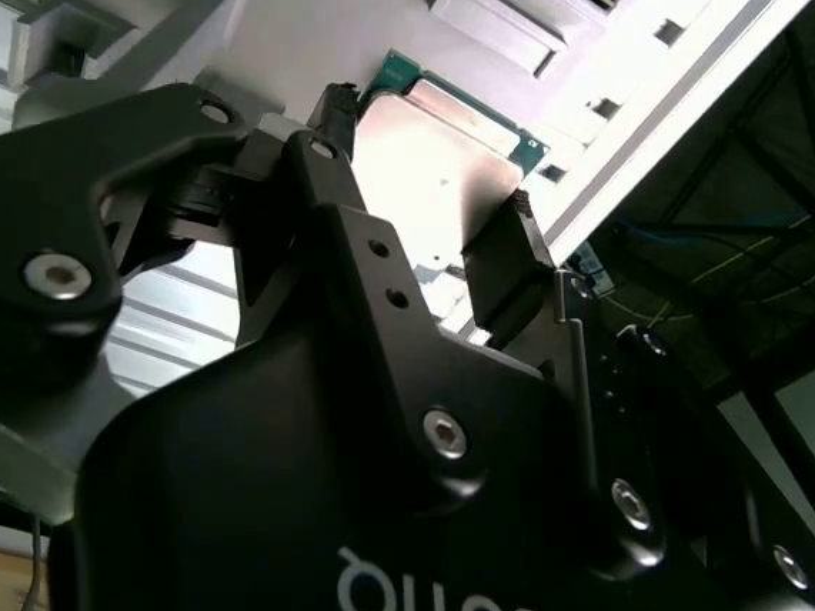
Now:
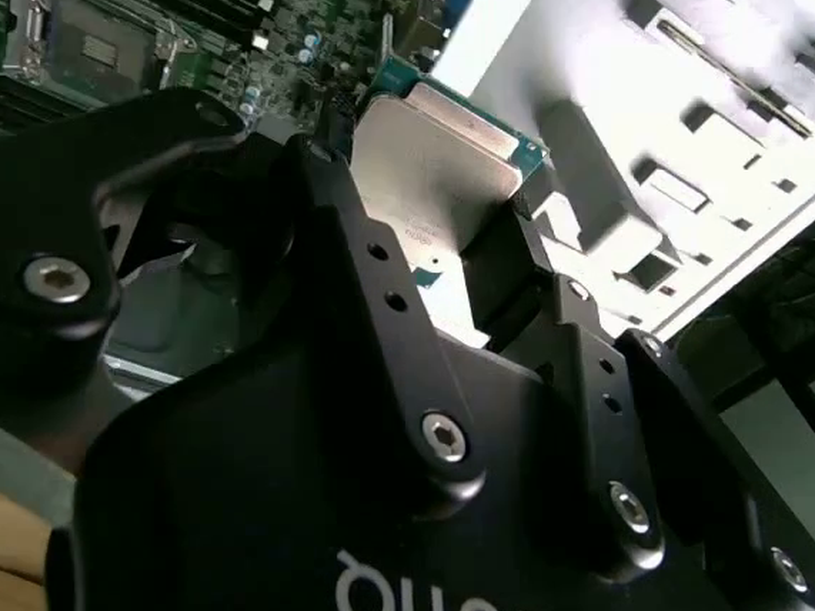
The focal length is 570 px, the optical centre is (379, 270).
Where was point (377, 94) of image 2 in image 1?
moved
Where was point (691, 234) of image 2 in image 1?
hidden
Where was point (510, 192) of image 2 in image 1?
moved
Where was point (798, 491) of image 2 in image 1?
hidden
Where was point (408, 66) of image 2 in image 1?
moved
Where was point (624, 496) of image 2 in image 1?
on the gripper
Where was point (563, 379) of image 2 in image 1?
on the gripper
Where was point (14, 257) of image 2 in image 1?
on the gripper
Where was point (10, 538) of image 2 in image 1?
out of view
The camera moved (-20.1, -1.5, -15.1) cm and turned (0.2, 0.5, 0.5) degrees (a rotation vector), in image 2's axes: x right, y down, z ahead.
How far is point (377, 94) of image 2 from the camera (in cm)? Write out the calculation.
Same point in image 1: it moved, so can't triangulate
Depth by eye ≈ 13.1 cm
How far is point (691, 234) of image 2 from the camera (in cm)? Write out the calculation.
Same point in image 1: hidden, so can't triangulate
Depth by eye ≈ 44.3 cm
